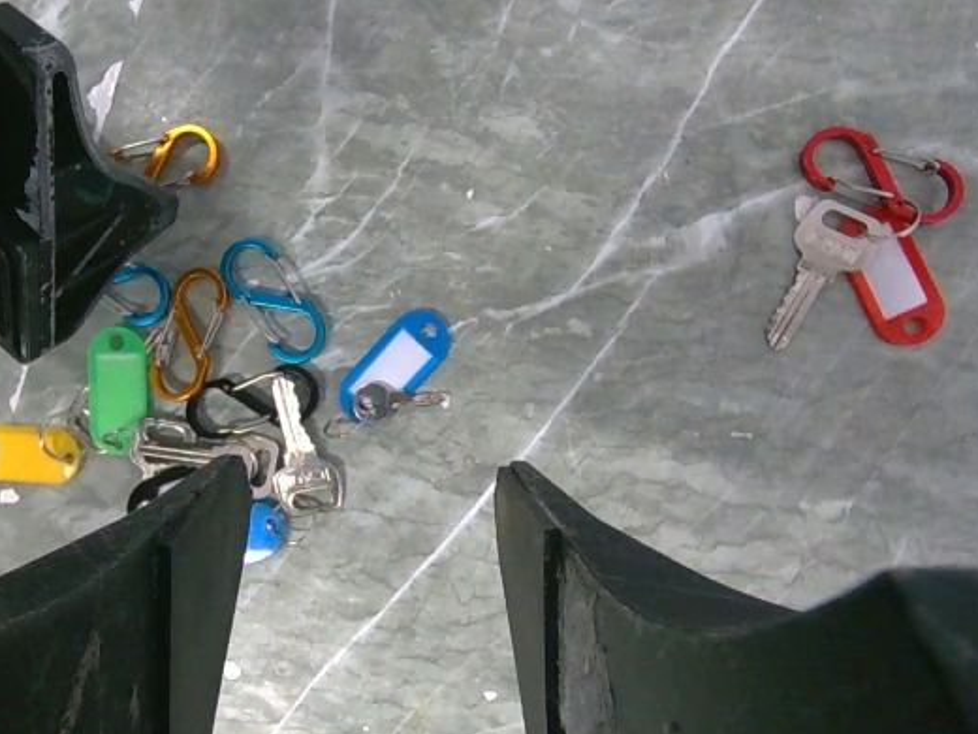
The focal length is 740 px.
Horizontal move in the image needed to bring the blue tag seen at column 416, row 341 to the green key seen at column 119, row 401: left.
To place the yellow key seen at column 29, row 454 at the blue tag, the robot would have to move it horizontally to the right in the image.
The answer for where the blue tag is vertically in the image relative to the yellow key seen at column 29, row 454 is up.
